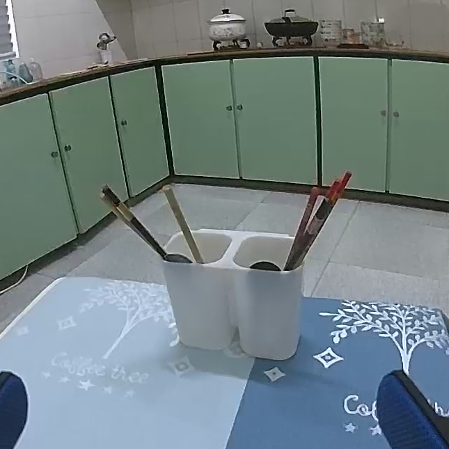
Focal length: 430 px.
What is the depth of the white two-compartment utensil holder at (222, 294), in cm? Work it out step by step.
Actual size ~ 14.2 cm
Opposite edges: (168, 290), (300, 297)
Apparent size = sqrt((300 - 168)**2 + (297 - 290)**2) = 132 px
Depth = focal length * actual size / apparent size = 430 * 14.2 / 132 = 46.3 cm
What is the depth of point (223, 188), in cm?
247.6
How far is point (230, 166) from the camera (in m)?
2.437
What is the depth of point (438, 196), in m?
1.900
